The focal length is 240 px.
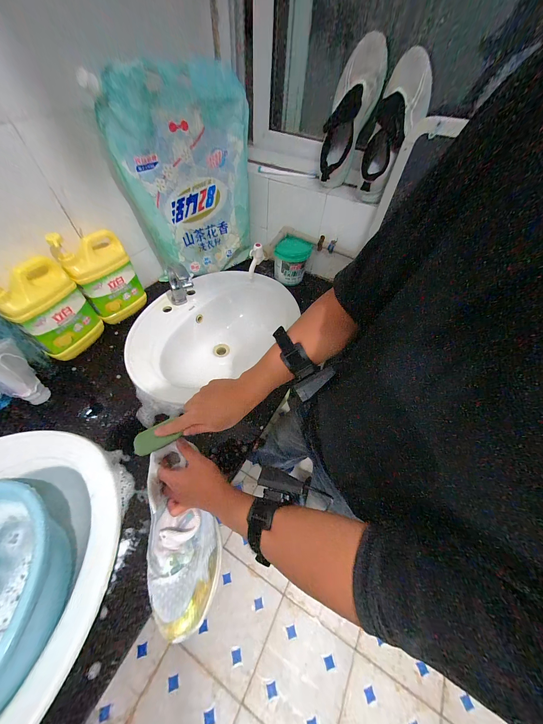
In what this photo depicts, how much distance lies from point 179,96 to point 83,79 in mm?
220

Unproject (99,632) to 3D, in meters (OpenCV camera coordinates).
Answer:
(-0.251, 0.396, 0.346)

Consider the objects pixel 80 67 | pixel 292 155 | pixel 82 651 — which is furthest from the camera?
pixel 292 155

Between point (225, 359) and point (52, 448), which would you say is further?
point (225, 359)

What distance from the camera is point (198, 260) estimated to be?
803 mm

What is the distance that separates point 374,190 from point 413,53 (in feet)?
0.746

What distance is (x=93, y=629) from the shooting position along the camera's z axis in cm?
34.9

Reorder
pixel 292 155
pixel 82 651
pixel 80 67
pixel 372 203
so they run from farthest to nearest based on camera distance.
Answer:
pixel 292 155 > pixel 372 203 > pixel 80 67 > pixel 82 651

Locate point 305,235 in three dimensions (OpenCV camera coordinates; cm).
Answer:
(11.4, -41.8, 78.2)

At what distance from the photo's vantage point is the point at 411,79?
50.8 centimetres

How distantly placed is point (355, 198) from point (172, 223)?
53.6cm

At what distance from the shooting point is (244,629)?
34.78 inches

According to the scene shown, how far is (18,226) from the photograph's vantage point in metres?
0.510

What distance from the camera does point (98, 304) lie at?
62.5cm

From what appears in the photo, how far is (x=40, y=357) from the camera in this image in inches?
22.29

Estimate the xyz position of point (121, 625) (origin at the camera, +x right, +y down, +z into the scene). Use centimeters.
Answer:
(-22.2, 39.1, 35.1)

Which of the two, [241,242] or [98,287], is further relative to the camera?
[241,242]

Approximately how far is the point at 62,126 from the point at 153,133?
0.188 metres

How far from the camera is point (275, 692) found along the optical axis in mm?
796

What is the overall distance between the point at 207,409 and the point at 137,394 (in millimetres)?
293

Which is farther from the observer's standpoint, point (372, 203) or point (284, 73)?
point (372, 203)

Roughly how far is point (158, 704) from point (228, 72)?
1817 mm

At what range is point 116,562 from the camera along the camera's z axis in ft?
1.291
